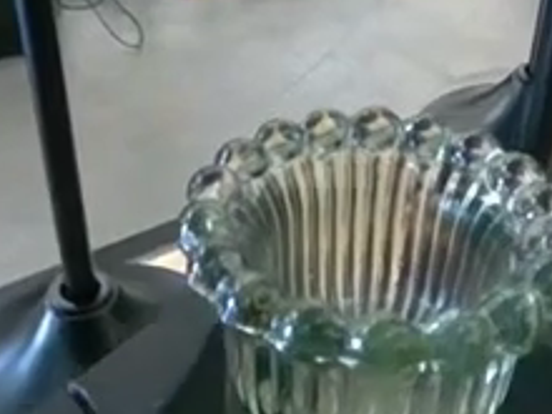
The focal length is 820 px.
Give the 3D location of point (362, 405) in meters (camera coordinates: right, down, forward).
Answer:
(0.010, 0.022, 0.090)

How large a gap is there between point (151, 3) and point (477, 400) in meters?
2.822

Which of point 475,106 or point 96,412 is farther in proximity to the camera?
point 475,106

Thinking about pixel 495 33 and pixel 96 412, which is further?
pixel 495 33

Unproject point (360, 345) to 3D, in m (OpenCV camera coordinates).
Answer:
(0.009, 0.014, 0.084)

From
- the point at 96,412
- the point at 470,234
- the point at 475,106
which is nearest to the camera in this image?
the point at 96,412

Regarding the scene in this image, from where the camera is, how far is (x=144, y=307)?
0.173m

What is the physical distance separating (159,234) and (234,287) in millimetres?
1723

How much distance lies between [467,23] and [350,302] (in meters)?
2.621

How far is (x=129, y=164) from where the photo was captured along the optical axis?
201.6cm

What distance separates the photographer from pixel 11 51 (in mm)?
2474

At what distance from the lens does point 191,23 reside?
2649 mm

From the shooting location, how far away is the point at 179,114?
2.198 metres

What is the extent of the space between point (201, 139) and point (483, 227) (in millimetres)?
2016

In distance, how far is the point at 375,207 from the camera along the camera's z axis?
0.114 metres

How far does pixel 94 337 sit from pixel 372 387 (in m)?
0.087

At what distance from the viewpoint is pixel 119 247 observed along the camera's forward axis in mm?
1767

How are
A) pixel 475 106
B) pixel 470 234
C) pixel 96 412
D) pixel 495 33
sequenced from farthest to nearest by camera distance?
pixel 495 33 → pixel 475 106 → pixel 470 234 → pixel 96 412

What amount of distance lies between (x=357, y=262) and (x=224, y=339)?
0.098 feet

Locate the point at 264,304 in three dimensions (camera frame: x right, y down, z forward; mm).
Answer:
(-1, 11, 90)

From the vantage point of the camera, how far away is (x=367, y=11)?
2688 mm

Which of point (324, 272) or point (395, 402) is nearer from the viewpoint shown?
point (395, 402)

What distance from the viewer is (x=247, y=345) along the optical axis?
91 mm
